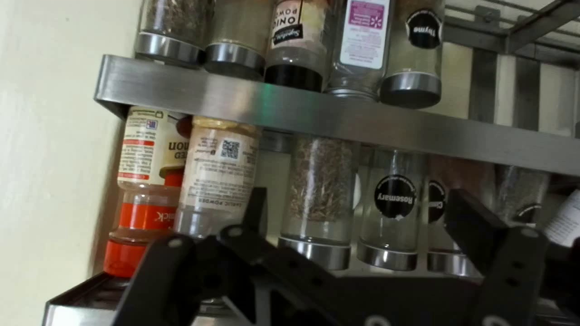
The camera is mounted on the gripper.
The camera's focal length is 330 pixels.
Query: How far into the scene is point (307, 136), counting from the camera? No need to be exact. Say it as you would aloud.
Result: One hundred ninety-six millimetres
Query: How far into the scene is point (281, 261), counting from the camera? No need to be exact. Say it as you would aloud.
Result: Ninety-two millimetres
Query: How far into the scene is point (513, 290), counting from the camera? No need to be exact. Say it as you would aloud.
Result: Eighty-one millimetres
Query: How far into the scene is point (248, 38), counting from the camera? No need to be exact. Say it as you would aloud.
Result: Two hundred thirty-six millimetres
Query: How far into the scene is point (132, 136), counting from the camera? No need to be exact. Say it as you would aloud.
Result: Two hundred seven millimetres
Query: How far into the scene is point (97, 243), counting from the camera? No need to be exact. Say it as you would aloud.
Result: Two hundred twenty-five millimetres
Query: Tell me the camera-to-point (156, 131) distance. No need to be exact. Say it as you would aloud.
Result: Two hundred five millimetres
